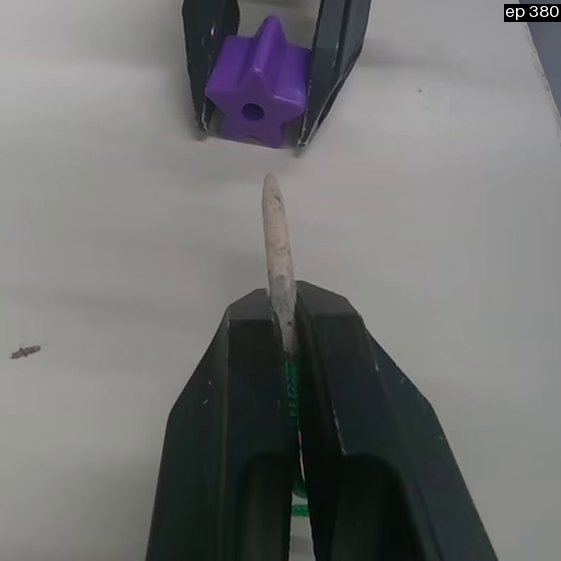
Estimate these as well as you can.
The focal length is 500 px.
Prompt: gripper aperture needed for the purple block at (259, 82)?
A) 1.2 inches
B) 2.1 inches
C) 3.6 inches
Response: A)

